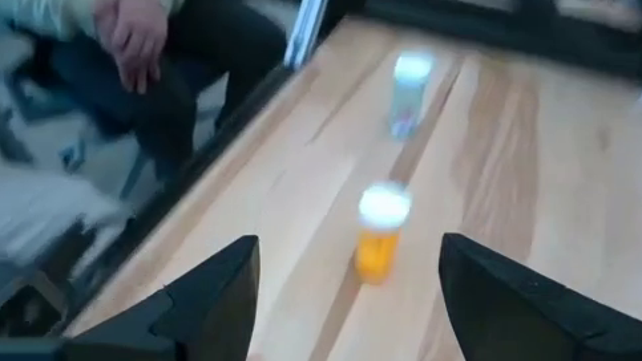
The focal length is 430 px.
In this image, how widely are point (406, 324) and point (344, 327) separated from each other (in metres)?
0.035

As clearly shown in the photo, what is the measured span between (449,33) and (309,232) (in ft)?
0.962

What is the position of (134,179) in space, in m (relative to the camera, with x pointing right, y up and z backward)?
(-0.498, 0.002, -1.142)

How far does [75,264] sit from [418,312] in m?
0.205

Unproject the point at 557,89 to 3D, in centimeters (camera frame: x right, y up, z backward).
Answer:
(22.2, 8.6, -40.8)

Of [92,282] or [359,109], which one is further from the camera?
[359,109]

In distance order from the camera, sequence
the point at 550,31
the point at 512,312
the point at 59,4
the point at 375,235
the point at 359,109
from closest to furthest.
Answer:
the point at 512,312 < the point at 375,235 < the point at 359,109 < the point at 550,31 < the point at 59,4

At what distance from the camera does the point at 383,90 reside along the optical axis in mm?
406

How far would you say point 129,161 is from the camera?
45.03 inches

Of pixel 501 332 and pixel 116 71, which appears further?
pixel 116 71

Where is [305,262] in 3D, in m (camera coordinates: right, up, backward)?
(-0.010, -0.053, -0.279)

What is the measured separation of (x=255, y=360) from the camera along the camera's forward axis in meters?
0.236

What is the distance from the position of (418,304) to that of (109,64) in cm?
79.8

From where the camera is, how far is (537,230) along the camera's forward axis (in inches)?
11.71

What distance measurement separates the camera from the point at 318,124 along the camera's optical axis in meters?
0.372

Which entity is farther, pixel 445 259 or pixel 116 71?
pixel 116 71

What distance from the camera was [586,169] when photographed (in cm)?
33.7

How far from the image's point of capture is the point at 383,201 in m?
0.233

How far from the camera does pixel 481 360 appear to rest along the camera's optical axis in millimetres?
85

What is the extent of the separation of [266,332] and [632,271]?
232 mm

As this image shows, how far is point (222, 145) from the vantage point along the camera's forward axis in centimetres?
35.2

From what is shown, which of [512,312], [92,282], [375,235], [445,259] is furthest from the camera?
[92,282]

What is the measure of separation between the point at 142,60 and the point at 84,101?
0.236 metres
